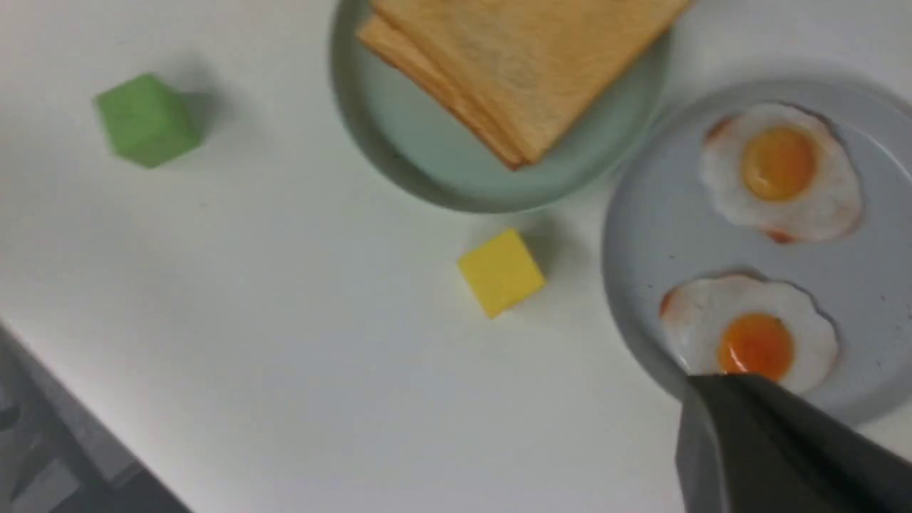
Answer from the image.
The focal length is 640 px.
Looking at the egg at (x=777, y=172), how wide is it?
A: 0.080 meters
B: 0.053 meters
A: 0.080 meters

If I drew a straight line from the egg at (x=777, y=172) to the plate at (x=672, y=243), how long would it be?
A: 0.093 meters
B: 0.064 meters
B: 0.064 meters

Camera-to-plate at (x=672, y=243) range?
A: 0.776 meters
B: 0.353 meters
B: 0.353 meters

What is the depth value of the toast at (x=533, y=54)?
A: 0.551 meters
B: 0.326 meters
B: 0.326 meters

